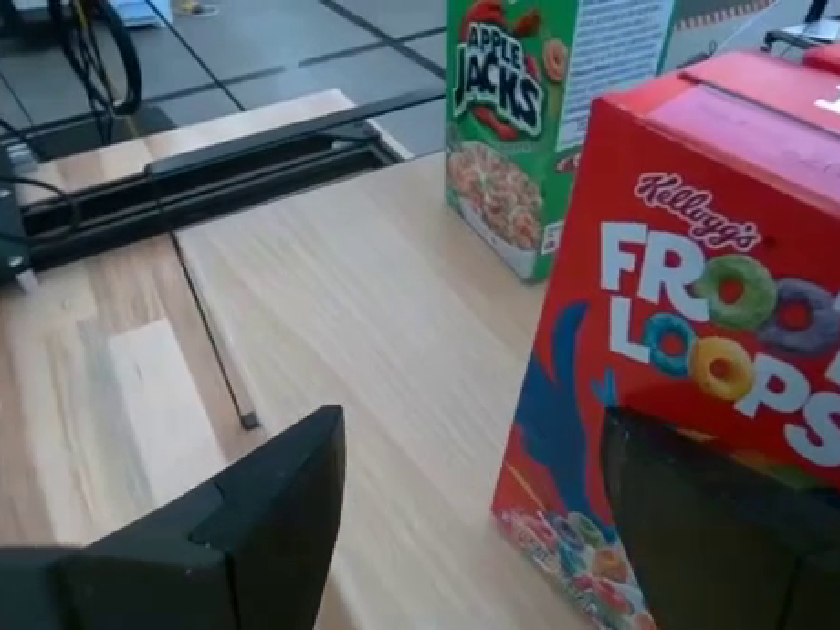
Does the red box at (822, 362) come before or after the image centre in a right-to-left scan? before
Reading the photo right to left like a line of Arabic text, do you come to the red box at (822, 362) before or after the photo's centre? before
